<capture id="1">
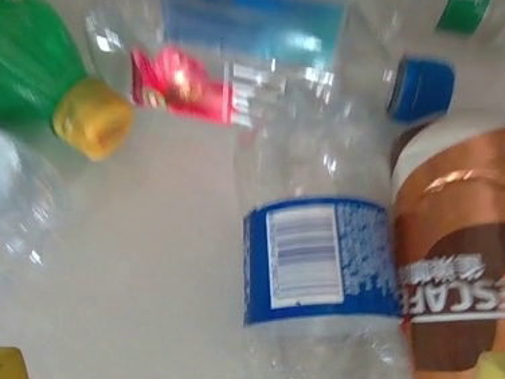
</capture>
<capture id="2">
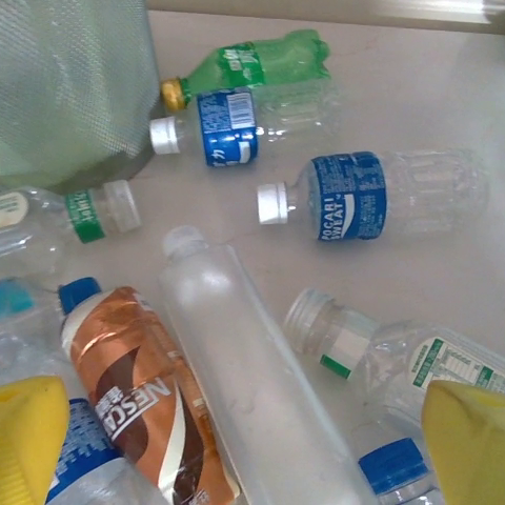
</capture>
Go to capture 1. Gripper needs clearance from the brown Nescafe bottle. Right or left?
left
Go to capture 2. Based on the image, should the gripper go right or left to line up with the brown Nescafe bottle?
left
